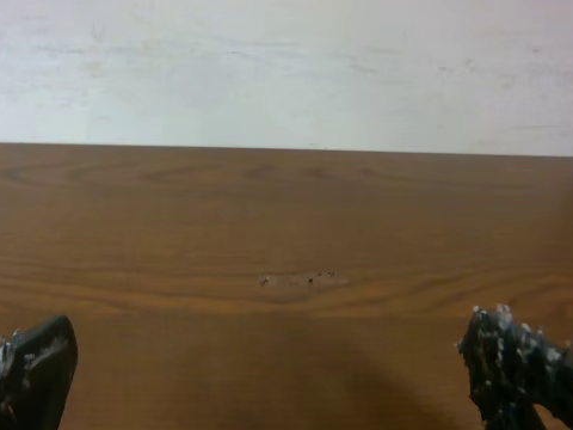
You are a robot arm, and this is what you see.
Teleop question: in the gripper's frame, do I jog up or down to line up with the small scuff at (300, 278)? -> down
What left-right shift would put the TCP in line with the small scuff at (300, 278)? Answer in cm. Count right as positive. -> 3.4
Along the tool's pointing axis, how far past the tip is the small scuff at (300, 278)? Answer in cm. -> 23.0
